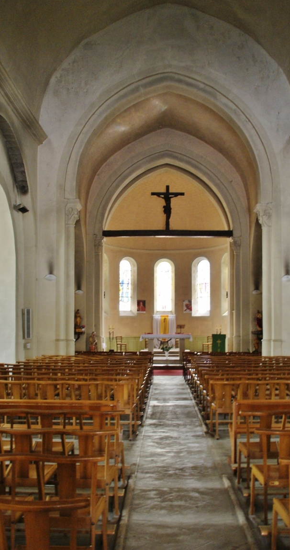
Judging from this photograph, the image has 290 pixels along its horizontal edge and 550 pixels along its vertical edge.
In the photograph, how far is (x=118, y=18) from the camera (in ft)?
51.0

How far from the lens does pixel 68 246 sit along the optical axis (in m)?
15.5

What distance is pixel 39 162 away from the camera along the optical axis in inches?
613

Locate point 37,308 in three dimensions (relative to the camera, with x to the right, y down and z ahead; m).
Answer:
(-3.01, 0.94, 15.02)

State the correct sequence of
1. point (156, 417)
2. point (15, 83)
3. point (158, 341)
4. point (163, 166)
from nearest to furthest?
point (156, 417) < point (15, 83) < point (163, 166) < point (158, 341)

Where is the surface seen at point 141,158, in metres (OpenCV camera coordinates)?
(-0.14, -4.50, 20.82)

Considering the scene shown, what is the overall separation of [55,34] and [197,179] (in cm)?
970

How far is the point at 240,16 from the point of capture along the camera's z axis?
14706 mm

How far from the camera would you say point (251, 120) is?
50.9 ft

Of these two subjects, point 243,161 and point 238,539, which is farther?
point 243,161

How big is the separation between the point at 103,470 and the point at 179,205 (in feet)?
79.4

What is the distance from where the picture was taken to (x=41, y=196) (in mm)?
15497

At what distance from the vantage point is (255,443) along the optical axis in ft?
16.1

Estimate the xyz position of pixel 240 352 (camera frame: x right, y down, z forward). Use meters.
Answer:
(2.99, 2.43, 16.63)

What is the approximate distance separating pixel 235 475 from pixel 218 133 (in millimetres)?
15051

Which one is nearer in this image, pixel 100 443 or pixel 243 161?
pixel 100 443

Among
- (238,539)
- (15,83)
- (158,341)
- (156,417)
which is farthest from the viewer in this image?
(158,341)

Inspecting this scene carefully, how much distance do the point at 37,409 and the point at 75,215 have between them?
11.8 metres

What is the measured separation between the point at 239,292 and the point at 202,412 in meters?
11.4

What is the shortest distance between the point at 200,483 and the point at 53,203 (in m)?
11.6

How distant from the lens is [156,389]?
13851 millimetres

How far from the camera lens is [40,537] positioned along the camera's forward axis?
2206 mm

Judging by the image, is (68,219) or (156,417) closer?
(156,417)
